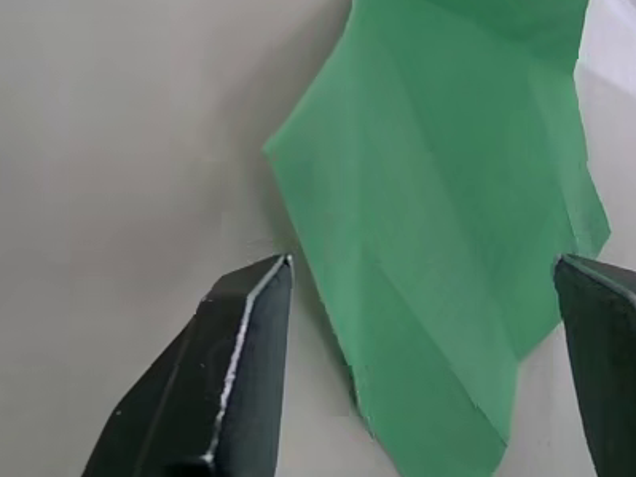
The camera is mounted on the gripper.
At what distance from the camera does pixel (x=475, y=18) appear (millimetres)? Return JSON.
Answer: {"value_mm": 190}
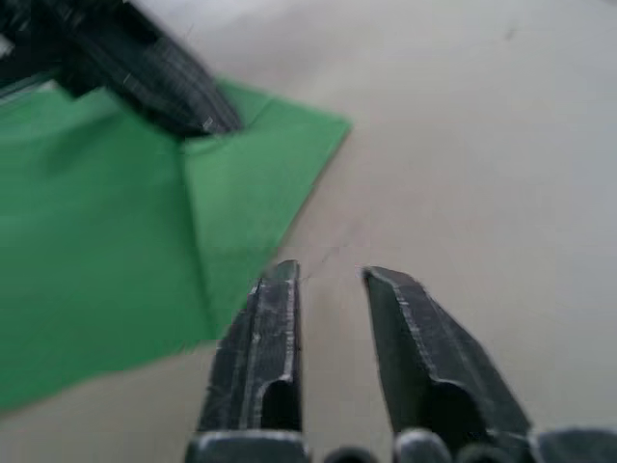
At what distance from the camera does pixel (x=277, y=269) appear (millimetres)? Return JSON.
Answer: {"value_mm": 91}
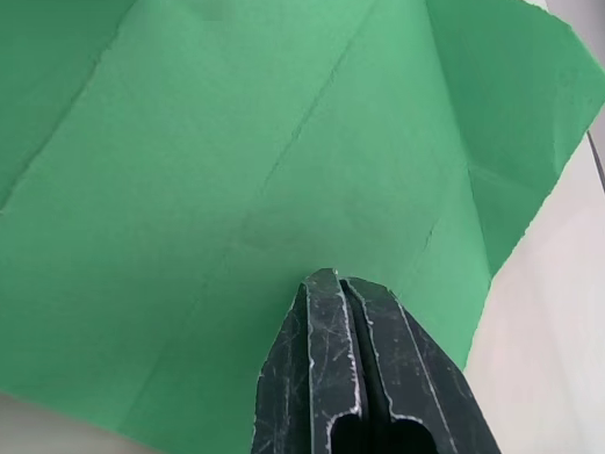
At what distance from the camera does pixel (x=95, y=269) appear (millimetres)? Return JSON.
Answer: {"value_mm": 77}
